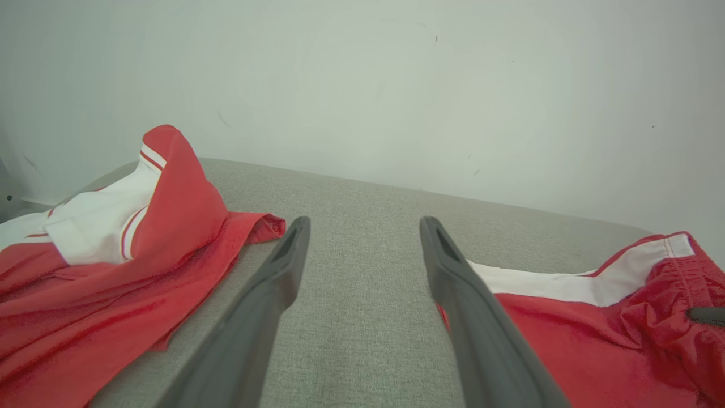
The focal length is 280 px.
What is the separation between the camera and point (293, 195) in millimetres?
360

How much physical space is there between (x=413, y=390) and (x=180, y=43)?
620 millimetres

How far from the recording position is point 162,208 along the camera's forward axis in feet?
0.659

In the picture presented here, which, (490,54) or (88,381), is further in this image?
(490,54)

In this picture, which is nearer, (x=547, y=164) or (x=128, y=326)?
(x=128, y=326)

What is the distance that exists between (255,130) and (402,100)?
1.000ft

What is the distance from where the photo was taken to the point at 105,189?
0.826 ft

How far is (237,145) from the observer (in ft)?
1.907

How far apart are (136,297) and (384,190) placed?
1.041ft

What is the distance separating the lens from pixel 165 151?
0.867ft

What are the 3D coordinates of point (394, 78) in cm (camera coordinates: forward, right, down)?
(52.7, 6.7, -22.3)

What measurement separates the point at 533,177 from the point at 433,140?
267 mm

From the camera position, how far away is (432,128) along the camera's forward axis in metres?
0.578

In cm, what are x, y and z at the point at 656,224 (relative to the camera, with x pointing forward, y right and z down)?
(72.6, 82.4, 8.2)

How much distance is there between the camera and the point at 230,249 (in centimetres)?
22.9

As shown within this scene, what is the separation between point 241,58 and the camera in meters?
0.502

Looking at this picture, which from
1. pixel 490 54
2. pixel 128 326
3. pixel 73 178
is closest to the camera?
pixel 128 326

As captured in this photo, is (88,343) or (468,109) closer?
(88,343)

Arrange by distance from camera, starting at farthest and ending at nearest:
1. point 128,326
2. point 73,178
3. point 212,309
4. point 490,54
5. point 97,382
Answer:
point 73,178 > point 490,54 > point 212,309 > point 128,326 > point 97,382

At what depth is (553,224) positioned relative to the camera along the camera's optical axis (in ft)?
1.467

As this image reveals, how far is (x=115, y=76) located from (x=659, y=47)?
1060 millimetres

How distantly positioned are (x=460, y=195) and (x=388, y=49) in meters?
0.362

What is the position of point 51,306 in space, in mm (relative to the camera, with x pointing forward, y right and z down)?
(155, -183, 66)
